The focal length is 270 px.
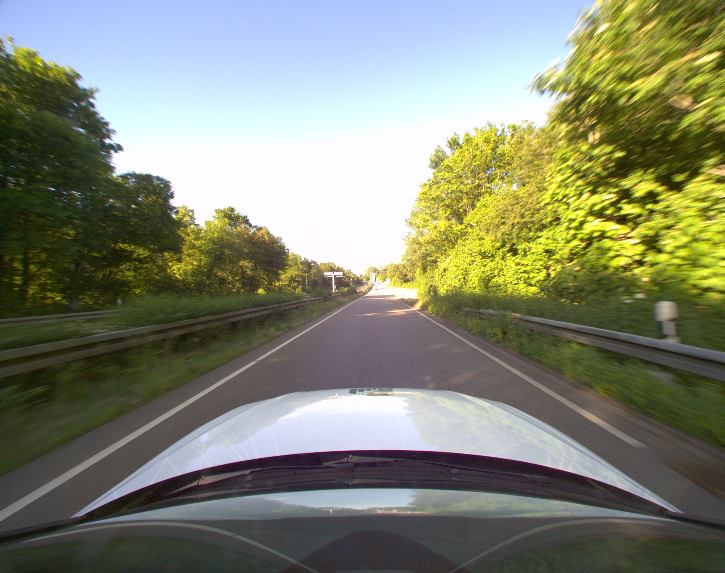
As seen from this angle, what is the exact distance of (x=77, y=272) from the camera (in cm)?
1614

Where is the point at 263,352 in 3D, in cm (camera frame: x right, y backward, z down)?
(-251, -655, 160)

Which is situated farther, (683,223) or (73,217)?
(73,217)

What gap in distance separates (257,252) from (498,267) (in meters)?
26.1

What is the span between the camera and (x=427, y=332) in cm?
928

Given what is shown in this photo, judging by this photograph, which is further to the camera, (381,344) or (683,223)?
(381,344)

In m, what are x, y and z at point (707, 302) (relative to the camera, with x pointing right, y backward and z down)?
(5.77, -4.60, 0.30)

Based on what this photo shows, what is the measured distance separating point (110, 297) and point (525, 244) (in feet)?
73.6

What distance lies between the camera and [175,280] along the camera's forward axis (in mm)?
21292

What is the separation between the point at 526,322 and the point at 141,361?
747cm

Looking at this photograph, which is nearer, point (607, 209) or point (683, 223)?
point (683, 223)

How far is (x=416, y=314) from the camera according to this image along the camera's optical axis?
15.8 metres

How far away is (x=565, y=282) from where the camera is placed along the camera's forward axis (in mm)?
7997

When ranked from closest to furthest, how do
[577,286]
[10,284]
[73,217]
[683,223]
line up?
[683,223], [577,286], [73,217], [10,284]

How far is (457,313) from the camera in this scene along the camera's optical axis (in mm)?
11145

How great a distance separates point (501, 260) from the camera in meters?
12.9

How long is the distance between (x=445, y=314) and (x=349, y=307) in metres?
11.0

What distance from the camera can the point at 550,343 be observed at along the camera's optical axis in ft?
17.8

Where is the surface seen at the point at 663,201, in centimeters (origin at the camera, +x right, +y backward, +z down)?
(569, -521, -158)

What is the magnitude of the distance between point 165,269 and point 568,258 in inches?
933

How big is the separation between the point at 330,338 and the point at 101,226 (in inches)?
607

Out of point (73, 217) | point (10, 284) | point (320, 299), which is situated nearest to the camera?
point (73, 217)

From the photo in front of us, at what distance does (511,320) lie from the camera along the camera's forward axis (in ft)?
22.6
